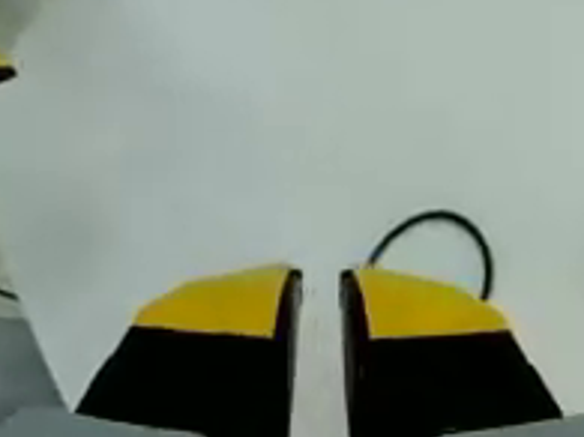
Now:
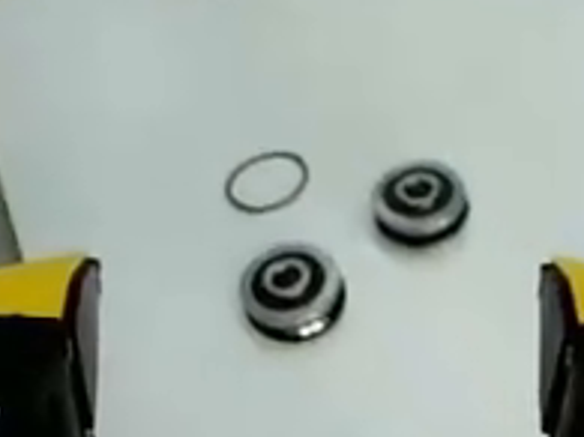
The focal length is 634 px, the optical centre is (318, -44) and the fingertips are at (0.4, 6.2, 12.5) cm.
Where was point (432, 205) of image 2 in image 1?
out of view
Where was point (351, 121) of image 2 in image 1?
[502, 105]
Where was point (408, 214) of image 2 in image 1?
out of view
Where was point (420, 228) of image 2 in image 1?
out of view
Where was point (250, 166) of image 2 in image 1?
[391, 245]
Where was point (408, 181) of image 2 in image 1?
out of view
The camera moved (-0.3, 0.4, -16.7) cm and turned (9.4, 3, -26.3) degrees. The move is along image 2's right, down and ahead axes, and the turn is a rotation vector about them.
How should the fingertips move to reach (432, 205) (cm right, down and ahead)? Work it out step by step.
Match in image 1: out of view, so can't triangulate
Depth by eye ≈ 25.7 cm
Right of the camera ≈ 4.9 cm
Down from the camera ≈ 10.8 cm
From the fingertips = (right, down, depth) − fingertips = (4.9, 10.8, 25.7) − (0.4, 6.2, 12.5) = (4.5, 4.6, 13.2) cm
Would closing now pinch that exact spot? no
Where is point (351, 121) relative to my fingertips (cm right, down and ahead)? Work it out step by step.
Match in image 1: (502, 105)
Lens distortion: small
Without the rotation = (502, 105) rotated by (-9.4, -3, 26.3) degrees = (365, 278)
Parallax in y = 278 − 121 = 157 px
Pixels from centre = 278 − (-44) = 322 px
Depth = (focal length × move down − pixels from centre × move ahead) / parallax = (634 × 0.4 − 322 × (-16.7)) / 157 = (253.6 − (-5377.4)) / 157 = 5631 / 157 = 35.9 cm
Right of the camera ≈ 1.9 cm
Down from the camera ≈ 9.5 cm
From the fingertips = (right, down, depth) − fingertips = (1.9, 9.5, 35.9) − (0.4, 6.2, 12.5) = (1.5, 3.3, 23.4) cm
Would closing now pinch that exact spot? no
